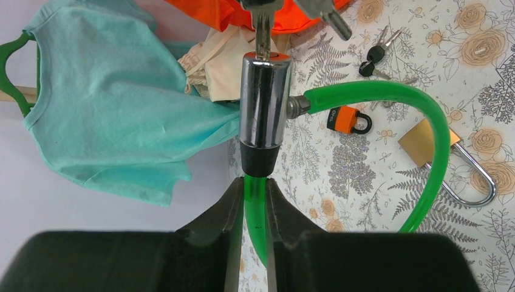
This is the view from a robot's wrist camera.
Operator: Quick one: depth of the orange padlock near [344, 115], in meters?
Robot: Estimated at 0.419 m.
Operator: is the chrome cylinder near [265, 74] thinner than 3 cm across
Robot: yes
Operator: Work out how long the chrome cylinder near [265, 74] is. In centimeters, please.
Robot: Somewhere around 3.9 cm.
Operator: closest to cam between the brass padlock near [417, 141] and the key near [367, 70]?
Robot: The brass padlock sits closer.
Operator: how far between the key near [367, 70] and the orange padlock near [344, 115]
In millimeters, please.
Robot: roughly 76 mm
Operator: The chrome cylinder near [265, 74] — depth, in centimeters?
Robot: That's 10.2 cm.
